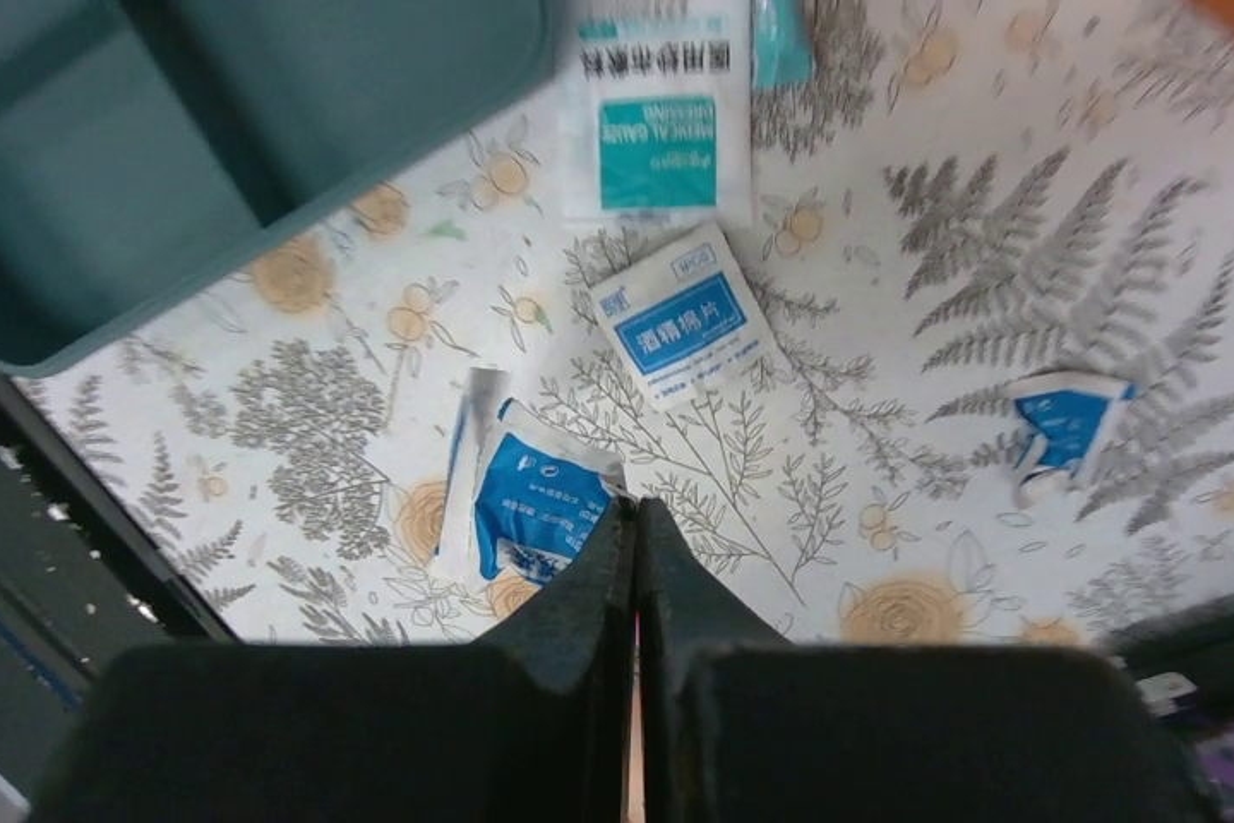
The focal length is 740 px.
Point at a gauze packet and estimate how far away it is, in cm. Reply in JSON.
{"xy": [657, 64], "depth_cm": 21.7}
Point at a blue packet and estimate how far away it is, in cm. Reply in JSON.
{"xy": [1070, 403], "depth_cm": 23.9}
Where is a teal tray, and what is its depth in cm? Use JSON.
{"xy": [141, 132], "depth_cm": 23.4}
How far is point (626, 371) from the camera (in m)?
0.252
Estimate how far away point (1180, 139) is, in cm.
21.7
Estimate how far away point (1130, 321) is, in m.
0.236
